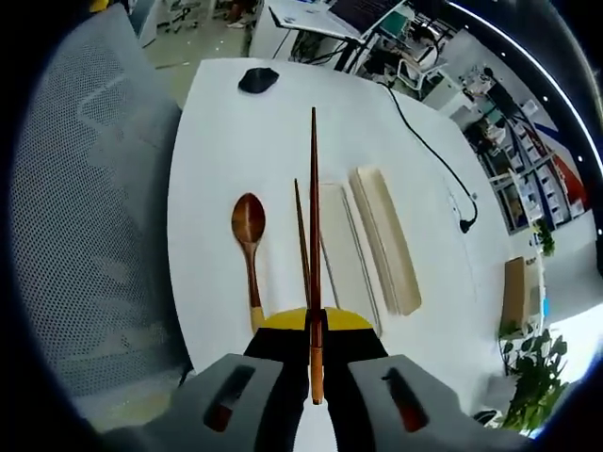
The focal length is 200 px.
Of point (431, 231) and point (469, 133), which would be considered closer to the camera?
point (431, 231)

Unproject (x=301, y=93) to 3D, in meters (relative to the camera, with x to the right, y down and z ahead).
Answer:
(-0.024, -0.281, 0.378)

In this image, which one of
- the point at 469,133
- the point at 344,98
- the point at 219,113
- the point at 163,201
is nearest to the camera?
the point at 163,201

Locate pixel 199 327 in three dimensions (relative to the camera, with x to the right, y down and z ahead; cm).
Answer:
(-12.6, 11.9, 17.2)

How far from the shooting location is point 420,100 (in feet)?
9.568

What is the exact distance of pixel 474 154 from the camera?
0.759m

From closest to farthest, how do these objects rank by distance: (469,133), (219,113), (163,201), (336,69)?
1. (163,201)
2. (219,113)
3. (336,69)
4. (469,133)

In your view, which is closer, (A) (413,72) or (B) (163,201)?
(B) (163,201)

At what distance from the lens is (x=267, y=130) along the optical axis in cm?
30.4

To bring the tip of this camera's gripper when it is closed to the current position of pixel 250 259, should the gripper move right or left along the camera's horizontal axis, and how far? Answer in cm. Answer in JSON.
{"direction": "left", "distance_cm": 8.2}

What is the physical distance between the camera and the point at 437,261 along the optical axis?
33.8 centimetres

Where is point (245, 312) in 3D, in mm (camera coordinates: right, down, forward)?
(-75, 104, 199)

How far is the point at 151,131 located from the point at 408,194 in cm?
50.5

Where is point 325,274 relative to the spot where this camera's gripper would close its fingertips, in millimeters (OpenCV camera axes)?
(6, 14, 122)

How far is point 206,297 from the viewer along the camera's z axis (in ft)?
0.621

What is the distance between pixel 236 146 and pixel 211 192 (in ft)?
0.282

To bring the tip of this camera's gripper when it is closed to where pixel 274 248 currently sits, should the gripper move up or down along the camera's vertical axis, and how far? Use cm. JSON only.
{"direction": "up", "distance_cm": 2.1}

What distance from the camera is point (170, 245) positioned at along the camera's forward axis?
0.631 feet

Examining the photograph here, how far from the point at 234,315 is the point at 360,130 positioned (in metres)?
0.411

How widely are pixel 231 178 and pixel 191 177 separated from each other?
57mm

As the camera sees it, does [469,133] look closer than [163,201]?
No

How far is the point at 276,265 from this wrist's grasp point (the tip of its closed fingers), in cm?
11.8

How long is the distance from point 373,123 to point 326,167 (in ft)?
0.727

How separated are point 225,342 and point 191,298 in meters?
0.062

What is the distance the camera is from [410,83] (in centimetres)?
174.0

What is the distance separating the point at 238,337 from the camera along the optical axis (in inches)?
7.27

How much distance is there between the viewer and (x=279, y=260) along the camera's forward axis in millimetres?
236
